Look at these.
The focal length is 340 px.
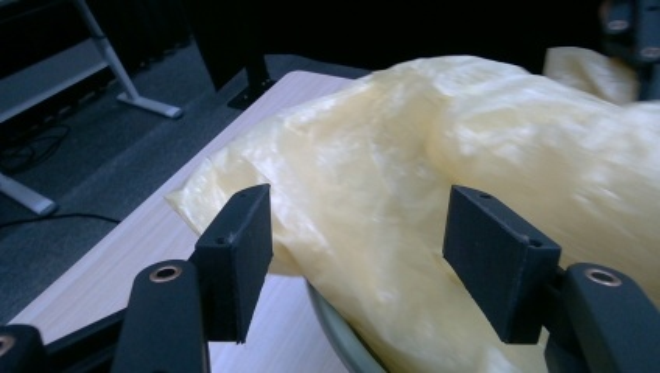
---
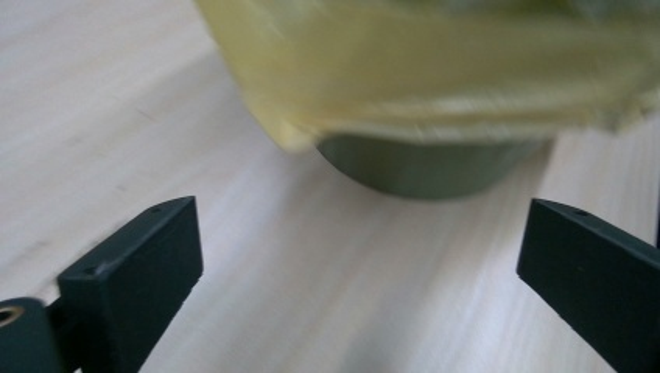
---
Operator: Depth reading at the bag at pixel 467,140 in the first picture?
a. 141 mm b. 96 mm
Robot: a
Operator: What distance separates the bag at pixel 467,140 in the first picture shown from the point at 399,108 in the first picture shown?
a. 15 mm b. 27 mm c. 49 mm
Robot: c
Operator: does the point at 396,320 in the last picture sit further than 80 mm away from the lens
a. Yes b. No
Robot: a
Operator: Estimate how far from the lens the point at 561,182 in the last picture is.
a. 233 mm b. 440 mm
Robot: a
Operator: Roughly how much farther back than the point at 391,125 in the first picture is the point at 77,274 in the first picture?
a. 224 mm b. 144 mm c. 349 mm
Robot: a
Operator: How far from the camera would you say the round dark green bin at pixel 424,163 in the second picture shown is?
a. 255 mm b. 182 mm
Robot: b
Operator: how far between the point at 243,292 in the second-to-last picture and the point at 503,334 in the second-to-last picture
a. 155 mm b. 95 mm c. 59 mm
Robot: c
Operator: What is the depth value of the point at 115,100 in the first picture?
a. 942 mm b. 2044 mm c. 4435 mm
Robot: b
